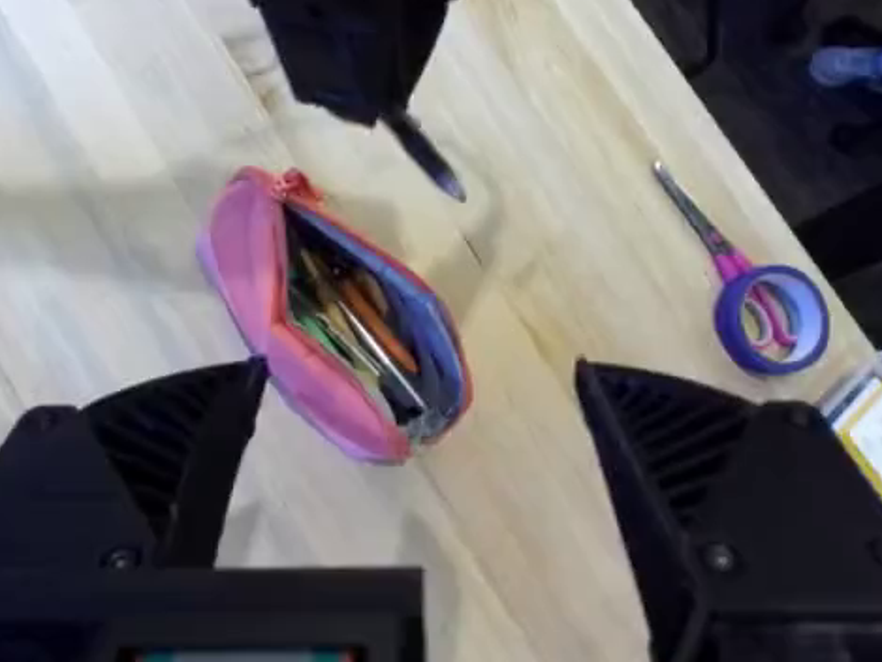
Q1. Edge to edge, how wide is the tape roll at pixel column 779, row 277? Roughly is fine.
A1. approx. 10 centimetres

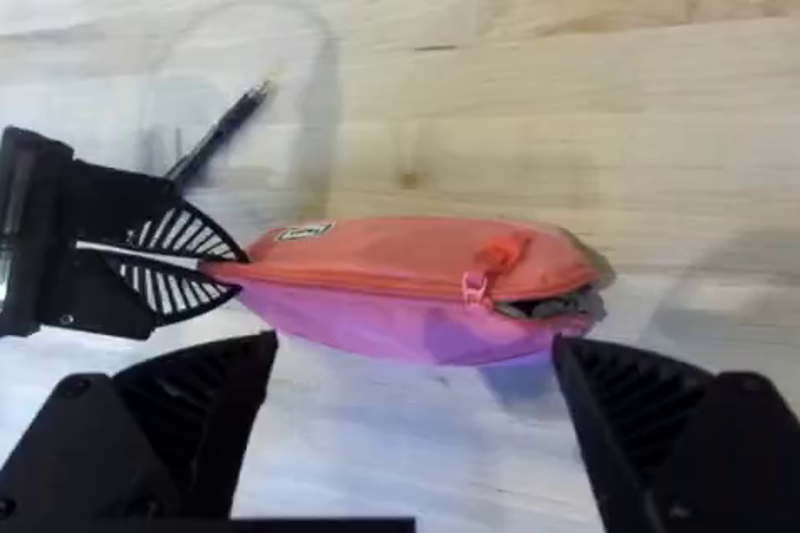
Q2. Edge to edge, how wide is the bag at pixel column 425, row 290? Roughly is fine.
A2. approx. 8 centimetres

